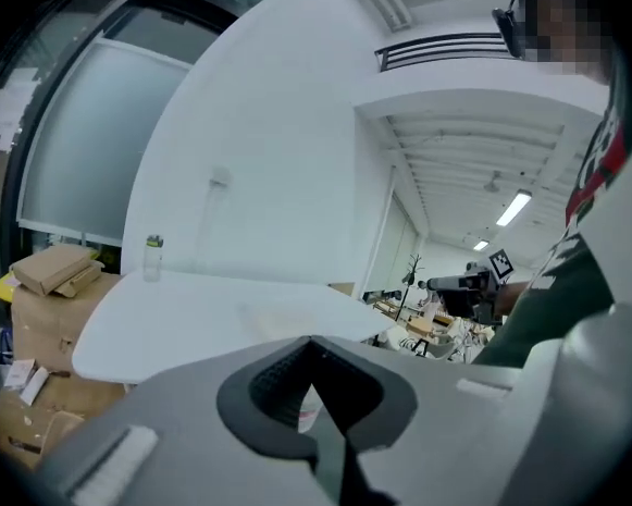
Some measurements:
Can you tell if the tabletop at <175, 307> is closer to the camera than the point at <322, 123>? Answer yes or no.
Yes.
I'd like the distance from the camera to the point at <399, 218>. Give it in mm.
About 3301 millimetres.
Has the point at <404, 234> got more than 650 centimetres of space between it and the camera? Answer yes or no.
No.
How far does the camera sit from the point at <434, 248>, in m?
About 5.077 metres.
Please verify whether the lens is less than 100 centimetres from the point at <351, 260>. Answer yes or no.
No.
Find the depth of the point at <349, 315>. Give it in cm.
About 77.2 centimetres.
